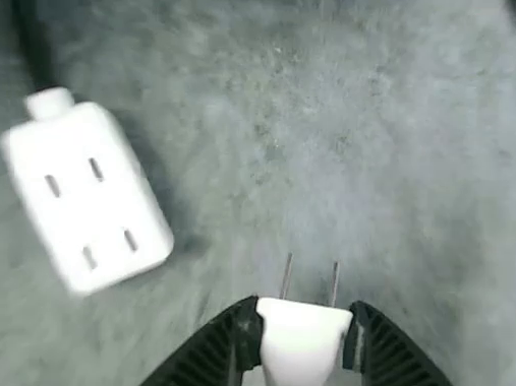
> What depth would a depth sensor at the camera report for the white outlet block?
Somewhere near 13.8 cm.
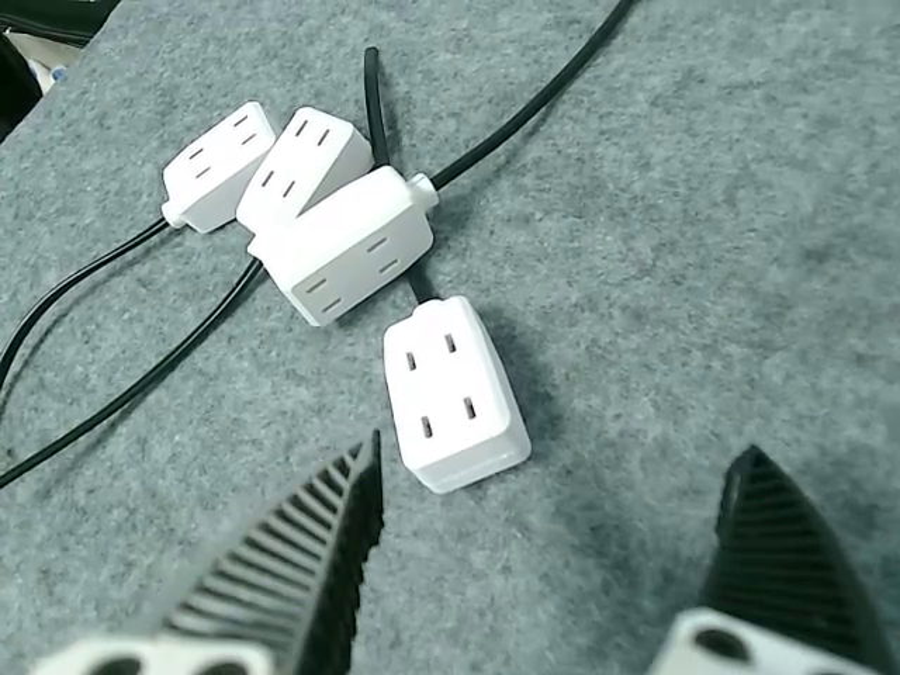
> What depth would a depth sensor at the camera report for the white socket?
Somewhere near 15.4 cm.
